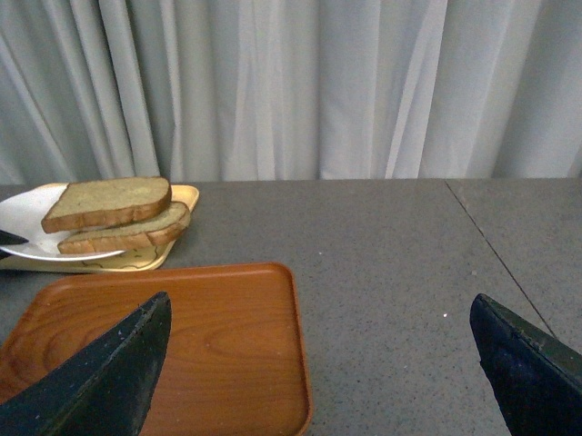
[request] is the pale curtain at x=299, y=82 closer than 30 centimeters to the camera
a) No
b) Yes
[reply] a
[request] I need to know: is the spot at x=226, y=156 nearer the camera than the spot at x=214, y=377 is?
a) Yes
b) No
[reply] b
[request] What's the 3D distance the spot at x=209, y=71 to the pale curtain at x=299, y=82?
a) 30.9 centimeters
b) 14.9 centimeters
[reply] b
[request] Let me know how far beyond the spot at x=152, y=219 the spot at x=202, y=123 sits along the viewing direction.
a) 32.7 centimeters
b) 18.1 centimeters
[reply] b
[request] Which is closest to the camera between the spot at x=413, y=280 and the spot at x=209, y=71?
a) the spot at x=413, y=280
b) the spot at x=209, y=71
[reply] a
[request] What is the depth value of the spot at x=350, y=111?
a) 522.3 centimeters
b) 59.3 centimeters
c) 252.9 centimeters
d) 122.4 centimeters
[reply] b
[request] What's the 3D distance the spot at x=226, y=156 to the spot at x=350, y=111?
a) 15.6 centimeters
b) 35.3 centimeters
c) 23.4 centimeters
[reply] c
